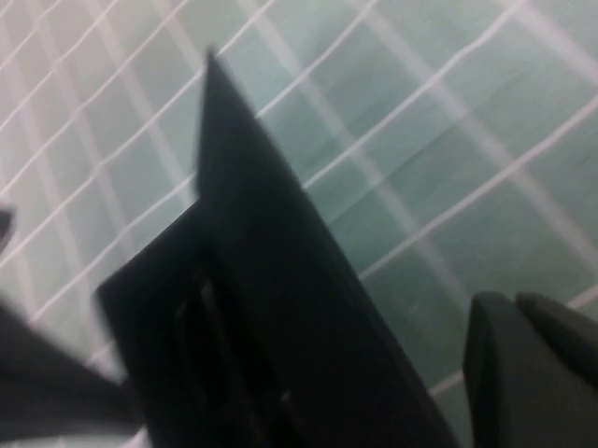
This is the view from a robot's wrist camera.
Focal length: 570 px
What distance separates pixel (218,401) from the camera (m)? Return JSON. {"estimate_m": 0.212}
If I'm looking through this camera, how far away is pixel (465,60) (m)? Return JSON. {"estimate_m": 0.242}
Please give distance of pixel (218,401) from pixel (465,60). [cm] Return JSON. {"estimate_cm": 17.3}
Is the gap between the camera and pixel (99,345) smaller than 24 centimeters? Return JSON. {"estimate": false}
